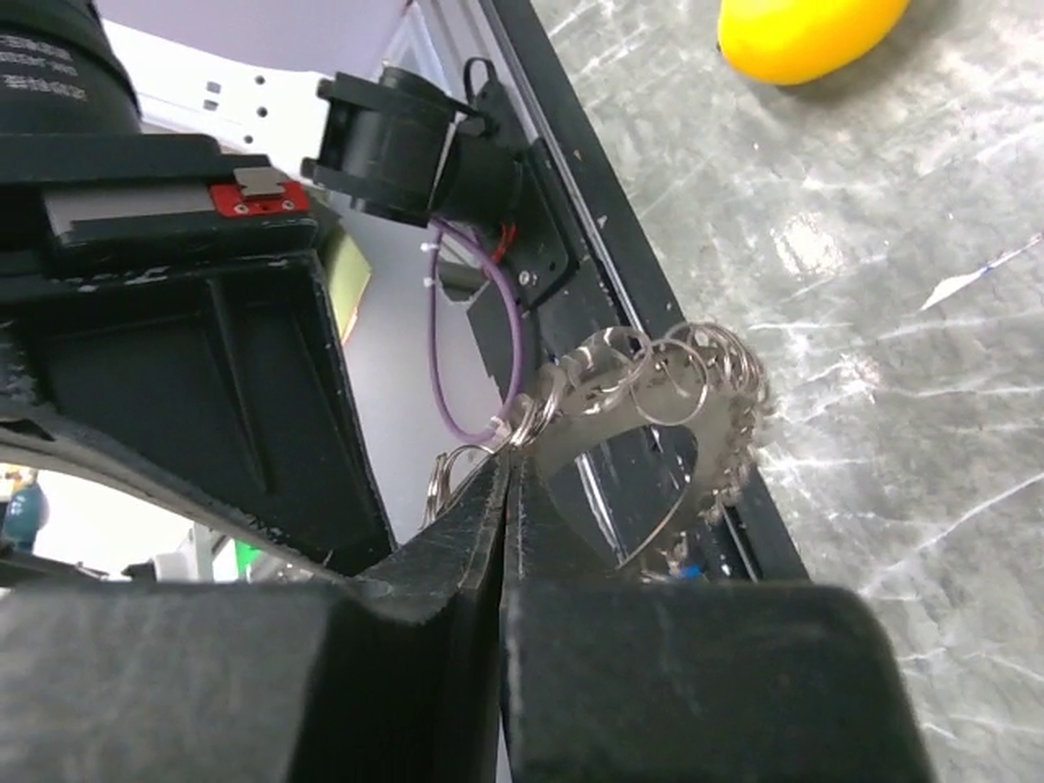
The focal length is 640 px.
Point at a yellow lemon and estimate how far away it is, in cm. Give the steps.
Pixel: (780, 41)
Edge pixels: (720, 42), (876, 42)
Size in the image = 876 - 720 = 156 px
True size: about 6.9 cm
Distance from the camera = focal length * true size / size in the image = 640 * 6.9 / 156 = 28.3 cm
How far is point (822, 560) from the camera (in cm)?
29.7
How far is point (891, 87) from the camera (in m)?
0.29
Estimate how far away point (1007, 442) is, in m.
0.25
